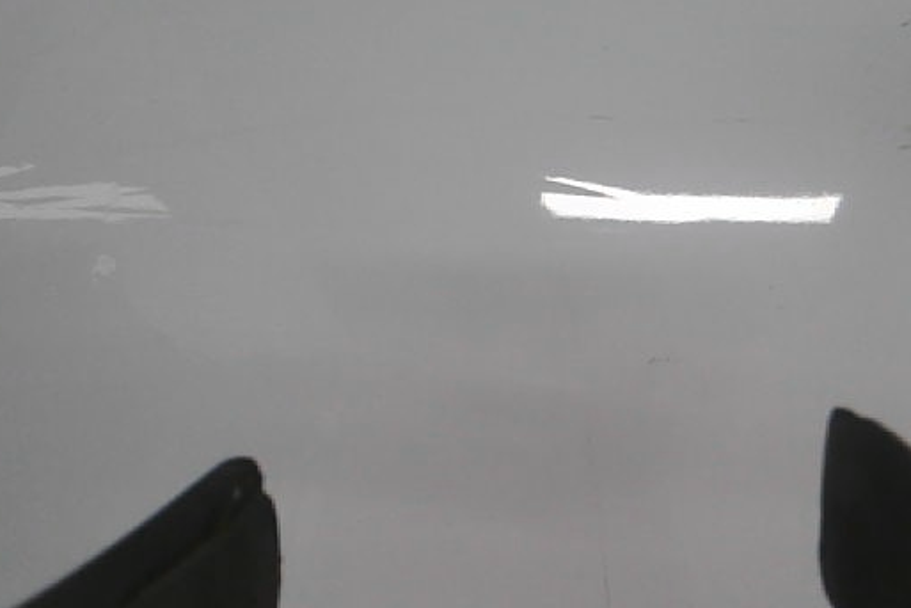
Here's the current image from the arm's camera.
how far sideways is the board located at <508, 47> from the tool tip
Use cm. -> left by 1.6
From the tips of the fingers, how far forward along the approach axis is the board located at <508, 47> in cm? -> 27.1
